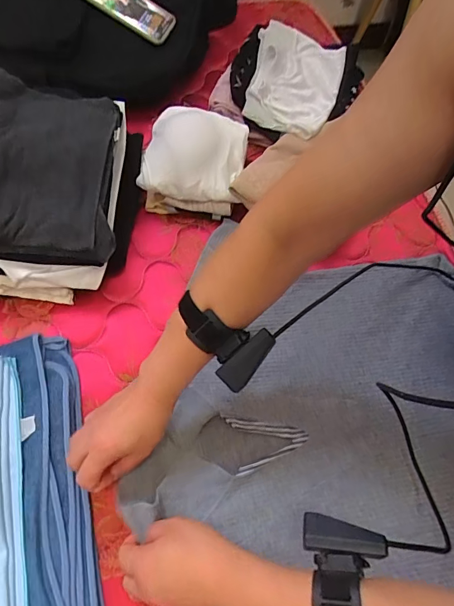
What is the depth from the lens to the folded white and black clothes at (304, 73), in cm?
77.3
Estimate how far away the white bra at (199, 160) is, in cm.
66.2
